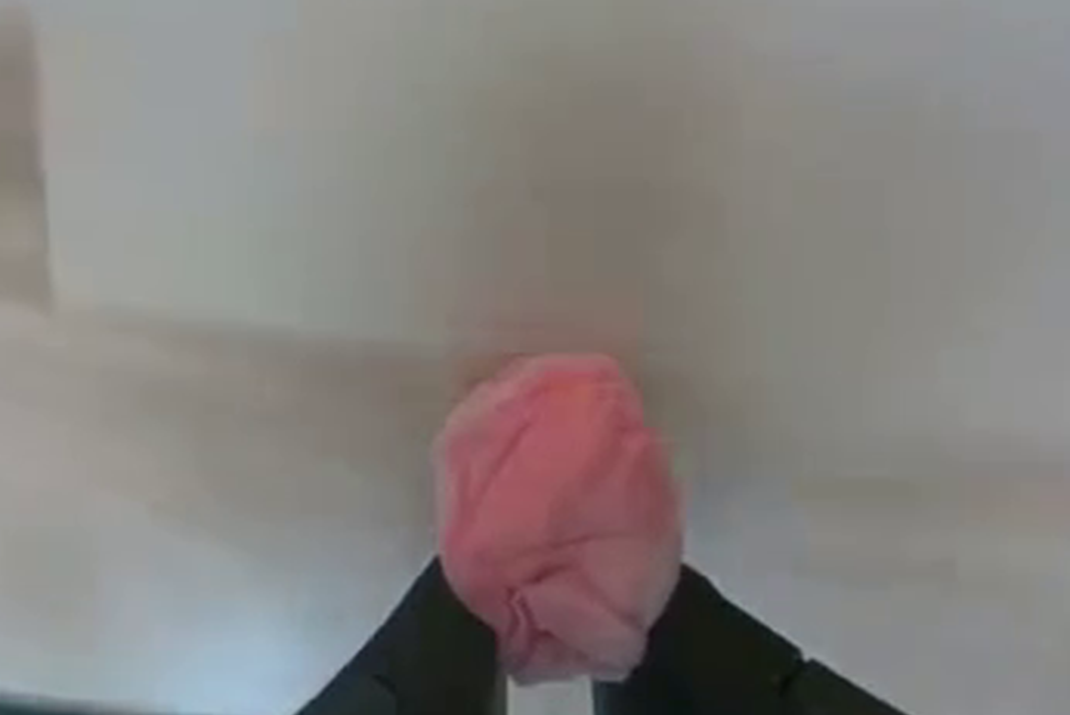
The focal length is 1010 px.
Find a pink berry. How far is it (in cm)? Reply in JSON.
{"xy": [555, 512], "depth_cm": 8.4}
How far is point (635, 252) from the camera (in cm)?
9.7
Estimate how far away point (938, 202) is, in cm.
9.4
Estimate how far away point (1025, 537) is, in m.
0.110
